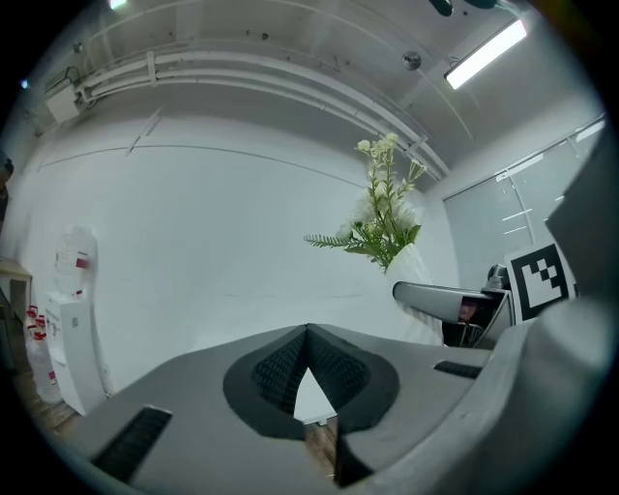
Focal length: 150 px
Find any flowers and give the pixel.
Answer: 383,208
What's the range from the camera to the spot at 225,220, in cm? Roughly is fine. Leave out the unit.
Answer: 97
